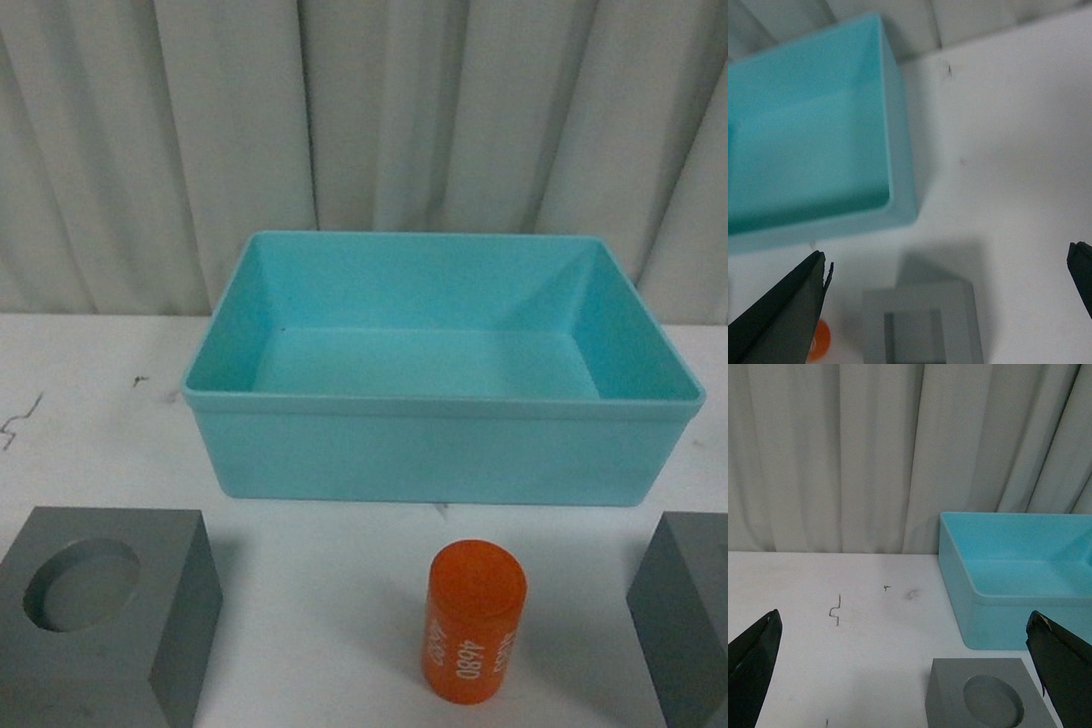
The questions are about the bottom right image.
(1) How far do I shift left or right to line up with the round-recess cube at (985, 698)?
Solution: Probably 9.8 centimetres right.
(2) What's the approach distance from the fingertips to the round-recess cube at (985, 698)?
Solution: Around 9.5 centimetres to go.
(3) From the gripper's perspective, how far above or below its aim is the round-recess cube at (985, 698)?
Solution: Move 18.8 centimetres down.
